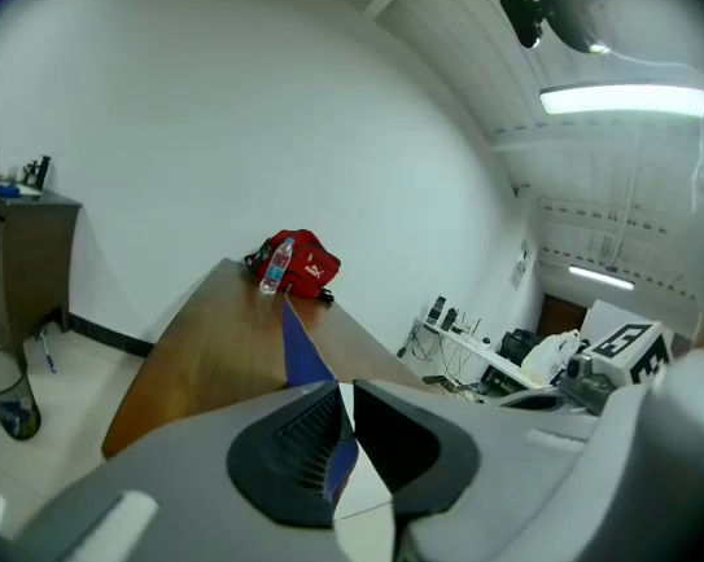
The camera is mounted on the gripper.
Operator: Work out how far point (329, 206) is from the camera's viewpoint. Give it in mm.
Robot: 1027
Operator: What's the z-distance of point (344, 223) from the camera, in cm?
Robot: 109.1
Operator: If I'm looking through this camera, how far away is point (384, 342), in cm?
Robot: 149.9
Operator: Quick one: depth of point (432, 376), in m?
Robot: 1.807
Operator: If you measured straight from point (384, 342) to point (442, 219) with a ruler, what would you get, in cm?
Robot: 107.9
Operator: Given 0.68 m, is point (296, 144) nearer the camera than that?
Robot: no
